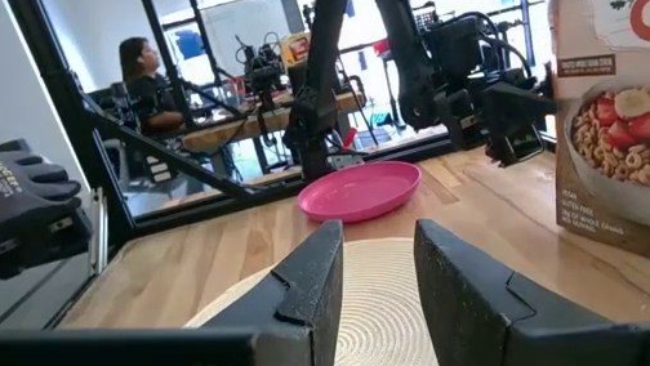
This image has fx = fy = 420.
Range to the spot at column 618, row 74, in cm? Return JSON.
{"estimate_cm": 32.4}

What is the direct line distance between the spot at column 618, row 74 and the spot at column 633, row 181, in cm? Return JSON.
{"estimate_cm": 9.2}

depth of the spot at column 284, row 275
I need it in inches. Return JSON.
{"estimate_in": 2.9}

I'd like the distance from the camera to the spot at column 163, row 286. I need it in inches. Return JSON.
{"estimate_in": 22.0}

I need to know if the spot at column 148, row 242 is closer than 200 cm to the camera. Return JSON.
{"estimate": true}

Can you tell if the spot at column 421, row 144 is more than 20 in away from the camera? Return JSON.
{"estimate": true}

